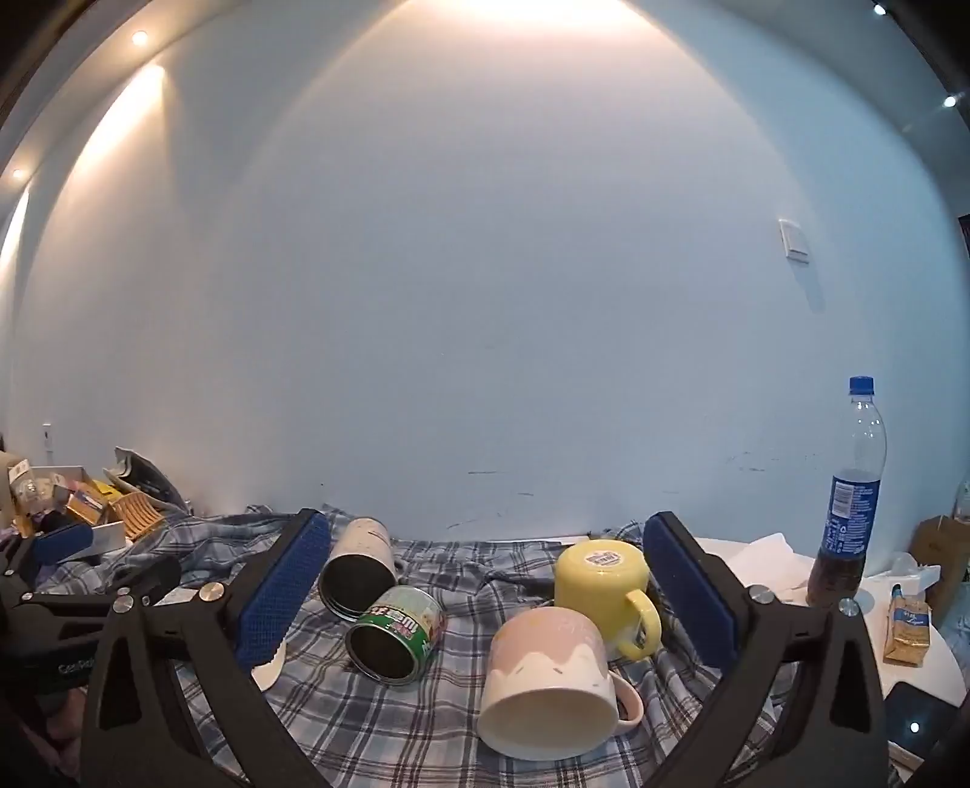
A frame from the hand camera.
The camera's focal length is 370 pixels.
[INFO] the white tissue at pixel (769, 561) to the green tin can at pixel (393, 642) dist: 0.455m.
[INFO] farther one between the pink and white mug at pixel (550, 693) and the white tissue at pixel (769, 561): The white tissue.
